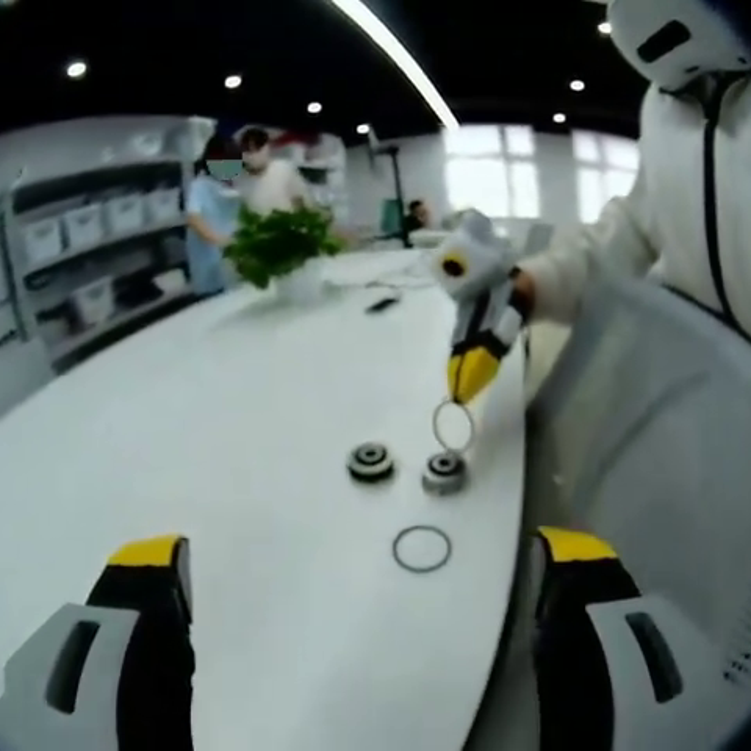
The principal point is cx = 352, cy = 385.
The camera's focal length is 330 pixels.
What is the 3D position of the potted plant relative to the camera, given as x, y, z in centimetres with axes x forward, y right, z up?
(81.7, -20.6, 36.4)
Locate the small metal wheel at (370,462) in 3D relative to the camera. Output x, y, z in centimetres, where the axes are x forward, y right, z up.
(29.3, 1.2, -7.1)
